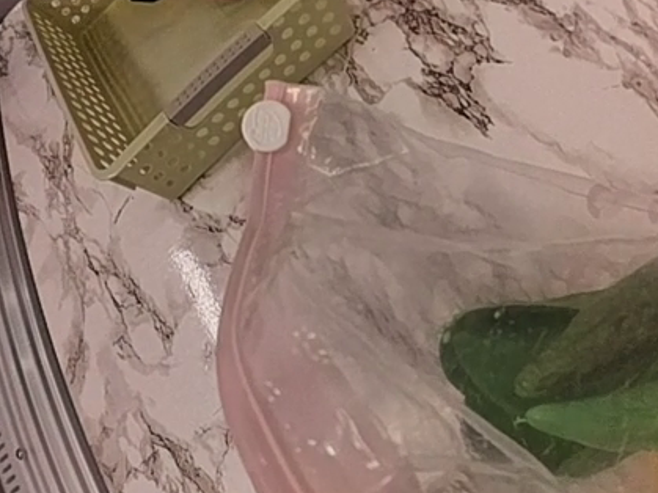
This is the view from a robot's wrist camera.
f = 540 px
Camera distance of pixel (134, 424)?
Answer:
About 37.9 centimetres.
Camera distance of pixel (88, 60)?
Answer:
About 48.6 centimetres.
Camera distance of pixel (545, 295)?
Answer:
About 29.7 centimetres.
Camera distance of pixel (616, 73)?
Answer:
About 31.1 centimetres.
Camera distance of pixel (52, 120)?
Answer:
About 49.9 centimetres.
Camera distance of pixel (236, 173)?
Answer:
About 39.4 centimetres.
